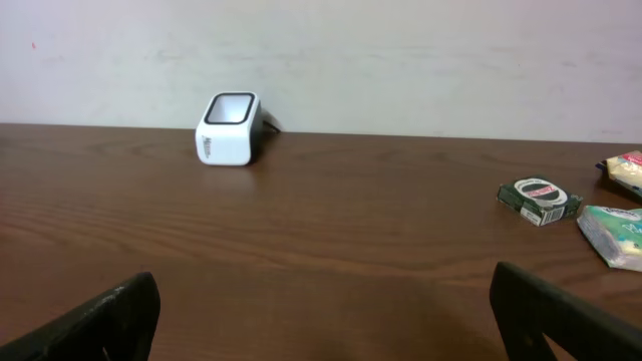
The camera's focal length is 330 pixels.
| closer to viewer the light blue packet at (617, 234) vs the small dark round-labelled pack at (539, 201) | the light blue packet |
| true width of the scanner at (230, 127) | 10.7 centimeters |
| direct distance the light blue packet at (617, 234)–the scanner at (230, 127) | 48.1 centimeters |
| the scanner at (230, 127) camera depth | 49.2 centimeters |
